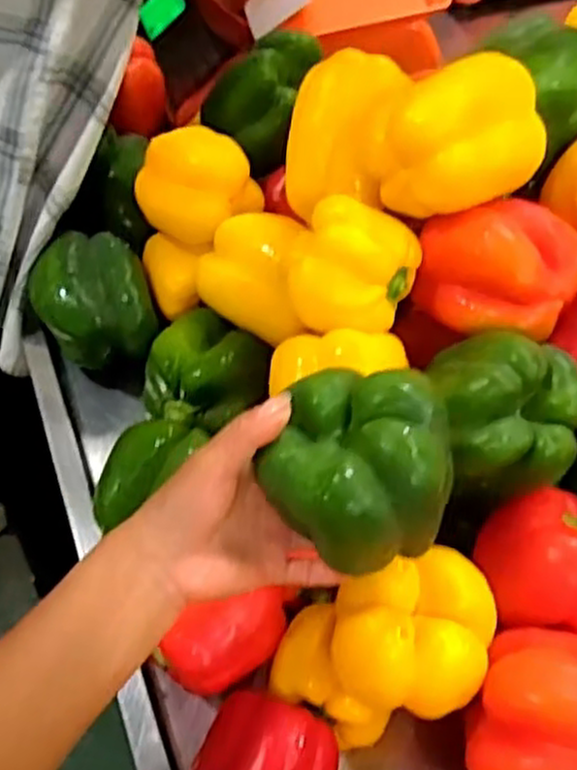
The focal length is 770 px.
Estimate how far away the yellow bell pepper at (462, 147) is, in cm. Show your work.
Opposite edges: (381, 142), (546, 142)
True size ≈ 10.0 cm
Size in pixels = 546 − 381 = 165 px
Depth = focal length × true size ÷ size in pixels = 770 × 10.0 ÷ 165 = 46.7 cm
